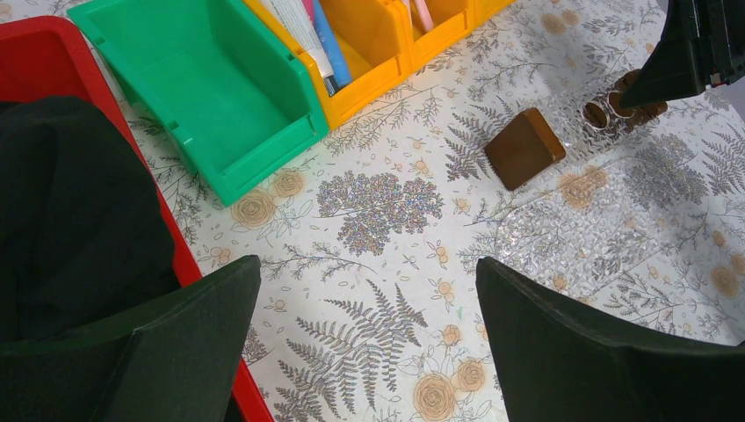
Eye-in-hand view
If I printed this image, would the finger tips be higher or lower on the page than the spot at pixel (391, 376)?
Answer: higher
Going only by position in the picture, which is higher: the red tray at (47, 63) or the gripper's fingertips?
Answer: the red tray at (47, 63)
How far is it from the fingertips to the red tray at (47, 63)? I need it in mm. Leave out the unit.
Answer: 324
